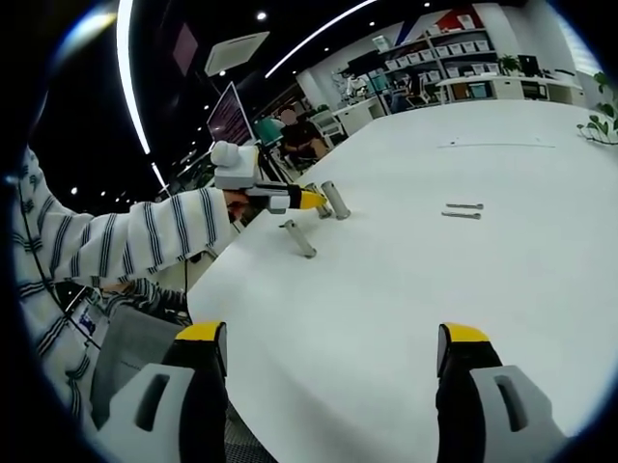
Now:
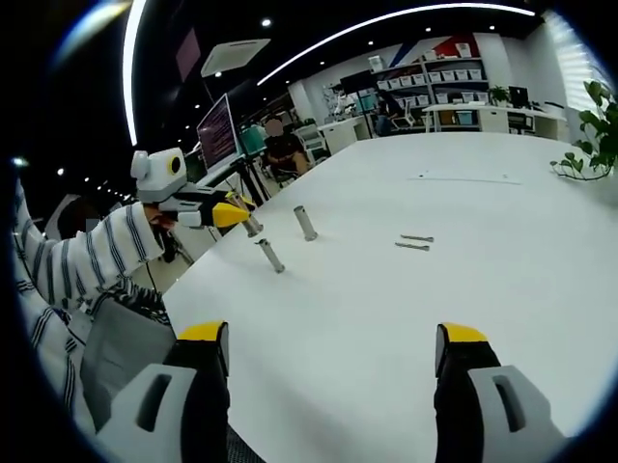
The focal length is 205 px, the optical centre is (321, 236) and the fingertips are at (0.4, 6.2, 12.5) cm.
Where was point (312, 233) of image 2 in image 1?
[344, 211]
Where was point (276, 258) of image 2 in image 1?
[306, 242]
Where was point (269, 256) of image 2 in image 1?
[298, 239]
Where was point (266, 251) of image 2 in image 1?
[293, 234]
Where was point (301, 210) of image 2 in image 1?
[330, 185]
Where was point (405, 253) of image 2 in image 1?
[453, 224]
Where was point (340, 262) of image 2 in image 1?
[380, 240]
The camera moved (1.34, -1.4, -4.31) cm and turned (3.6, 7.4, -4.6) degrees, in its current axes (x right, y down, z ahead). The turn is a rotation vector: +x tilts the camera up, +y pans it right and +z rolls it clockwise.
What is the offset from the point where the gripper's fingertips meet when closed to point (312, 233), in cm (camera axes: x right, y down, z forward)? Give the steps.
In image 1: (344, 211)
Lens distortion: small
Corrected for the turn = (344, 211) rotated by (-3.6, -7.4, 4.6) degrees = (319, 225)
Parallax in y = 225 − 233 = -8 px, too small to triangulate
Estimated depth ≈ 37.8 cm
Right of the camera ≈ -1.7 cm
Down from the camera ≈ -0.4 cm
Offset = (right, down, depth) − fingertips = (-1.7, -0.4, 37.8) − (0.4, 6.2, 12.5) = (-2.1, -6.6, 25.3) cm
Between the fingers? no
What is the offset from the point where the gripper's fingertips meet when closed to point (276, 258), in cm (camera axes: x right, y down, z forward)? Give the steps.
In image 1: (306, 242)
Lens distortion: small
Corrected for the turn = (306, 242) rotated by (-3.6, -7.4, 4.6) degrees = (278, 253)
Parallax in y = 253 − 258 = -5 px, too small to triangulate
Estimated depth ≈ 32.6 cm
Right of the camera ≈ -7.3 cm
Down from the camera ≈ 3.7 cm
Offset = (right, down, depth) − fingertips = (-7.3, 3.7, 32.6) − (0.4, 6.2, 12.5) = (-7.7, -2.5, 20.1) cm
Between the fingers? no
